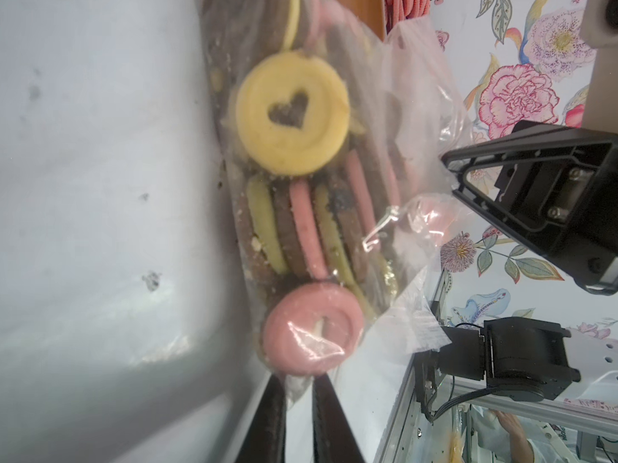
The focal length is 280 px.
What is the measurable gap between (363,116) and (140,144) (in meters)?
0.061

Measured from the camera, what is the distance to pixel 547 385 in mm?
328

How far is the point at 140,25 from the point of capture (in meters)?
0.063

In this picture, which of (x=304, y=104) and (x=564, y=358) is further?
(x=564, y=358)

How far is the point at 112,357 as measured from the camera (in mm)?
59

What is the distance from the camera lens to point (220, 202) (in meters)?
0.085

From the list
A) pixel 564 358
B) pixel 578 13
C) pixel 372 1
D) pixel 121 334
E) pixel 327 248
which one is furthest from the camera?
pixel 578 13

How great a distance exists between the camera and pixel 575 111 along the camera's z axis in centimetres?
55.4

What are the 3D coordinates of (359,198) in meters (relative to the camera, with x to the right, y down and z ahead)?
(0.015, -0.009, 0.085)

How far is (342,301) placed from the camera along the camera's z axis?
0.270 ft

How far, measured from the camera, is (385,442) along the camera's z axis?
23.3 cm

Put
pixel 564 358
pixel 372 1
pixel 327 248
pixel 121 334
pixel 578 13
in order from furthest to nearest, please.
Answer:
pixel 578 13 > pixel 564 358 > pixel 372 1 > pixel 327 248 > pixel 121 334

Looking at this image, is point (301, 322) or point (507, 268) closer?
point (301, 322)

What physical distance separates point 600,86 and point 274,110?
7.77 inches

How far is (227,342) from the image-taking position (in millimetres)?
89

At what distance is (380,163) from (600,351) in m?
0.409

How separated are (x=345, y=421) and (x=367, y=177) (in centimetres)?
6.3

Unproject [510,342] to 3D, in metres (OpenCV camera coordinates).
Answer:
(0.245, 0.126, 0.355)

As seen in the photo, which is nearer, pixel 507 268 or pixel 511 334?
pixel 511 334

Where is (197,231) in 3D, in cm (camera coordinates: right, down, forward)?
(-3.1, 0.0, 7.8)

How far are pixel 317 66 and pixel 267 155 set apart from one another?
25mm

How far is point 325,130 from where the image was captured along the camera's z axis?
7.3 cm

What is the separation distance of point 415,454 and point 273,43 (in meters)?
0.400
